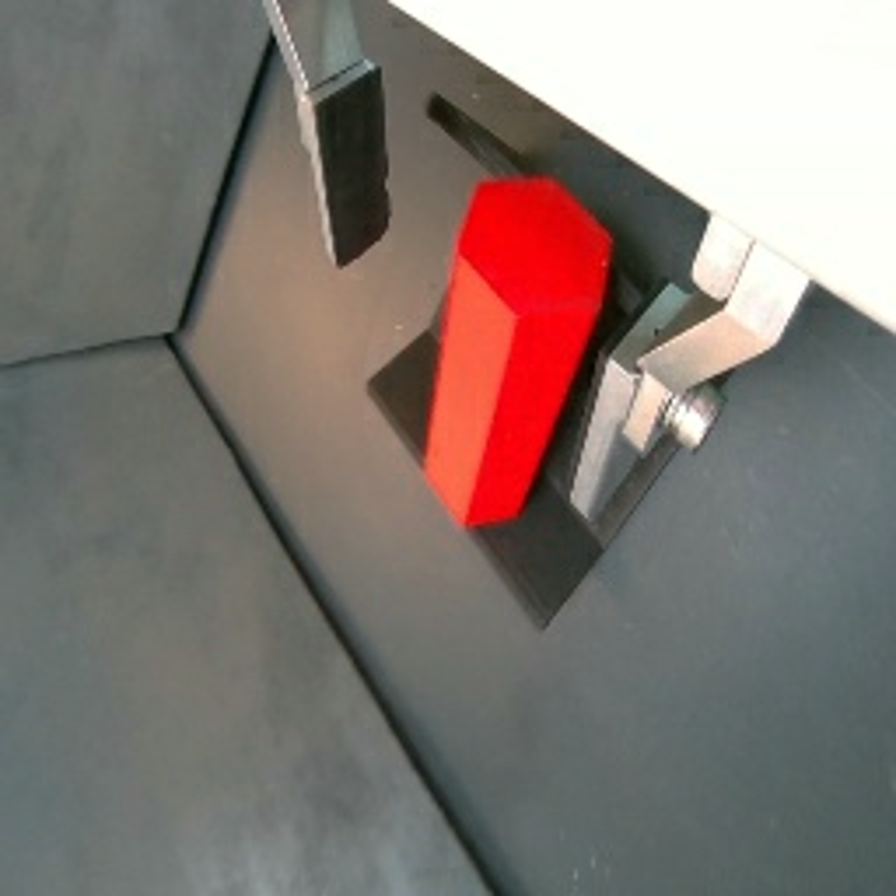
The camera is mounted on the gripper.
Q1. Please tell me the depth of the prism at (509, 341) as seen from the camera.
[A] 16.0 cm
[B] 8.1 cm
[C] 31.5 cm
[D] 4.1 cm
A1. [A]

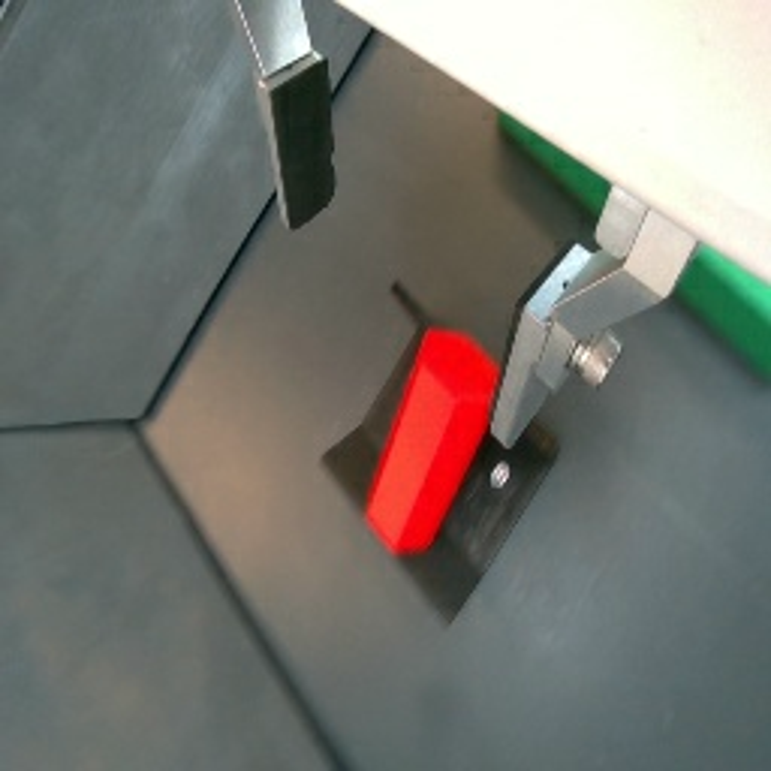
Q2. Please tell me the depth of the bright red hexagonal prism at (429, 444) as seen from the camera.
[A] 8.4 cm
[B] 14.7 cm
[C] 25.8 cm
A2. [C]

